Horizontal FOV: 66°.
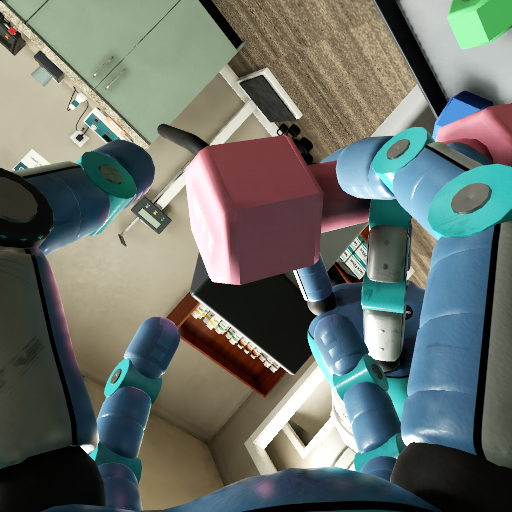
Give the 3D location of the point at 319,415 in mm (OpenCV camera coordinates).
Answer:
(867, 2178, 5365)

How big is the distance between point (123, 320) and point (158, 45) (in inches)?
75.96

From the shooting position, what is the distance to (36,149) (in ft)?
8.220

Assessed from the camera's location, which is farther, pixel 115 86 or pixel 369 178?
pixel 115 86

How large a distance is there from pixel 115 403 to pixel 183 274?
120.01 inches

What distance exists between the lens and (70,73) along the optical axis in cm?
202.1

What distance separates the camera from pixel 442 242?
0.062 metres

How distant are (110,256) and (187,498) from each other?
176.1 centimetres

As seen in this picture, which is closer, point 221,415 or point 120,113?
point 120,113

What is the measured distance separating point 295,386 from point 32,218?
11.538 ft

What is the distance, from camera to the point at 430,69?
516 mm

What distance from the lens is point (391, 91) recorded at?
1786 mm

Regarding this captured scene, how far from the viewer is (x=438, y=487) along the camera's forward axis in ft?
0.138

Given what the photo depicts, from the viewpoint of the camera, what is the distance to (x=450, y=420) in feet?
0.147

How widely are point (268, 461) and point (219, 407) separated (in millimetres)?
663

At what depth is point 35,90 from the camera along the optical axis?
2.421 meters

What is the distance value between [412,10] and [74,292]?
285.0 centimetres

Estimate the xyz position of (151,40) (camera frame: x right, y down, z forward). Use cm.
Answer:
(-57.0, -117.6, 214.3)

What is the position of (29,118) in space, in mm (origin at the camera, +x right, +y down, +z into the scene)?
(-1411, -857, 2447)

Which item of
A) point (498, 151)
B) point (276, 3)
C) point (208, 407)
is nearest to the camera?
point (498, 151)

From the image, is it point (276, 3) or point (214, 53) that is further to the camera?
point (214, 53)

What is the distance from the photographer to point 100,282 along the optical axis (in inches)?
113.50

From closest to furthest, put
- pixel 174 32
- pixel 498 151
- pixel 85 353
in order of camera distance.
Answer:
pixel 498 151, pixel 174 32, pixel 85 353
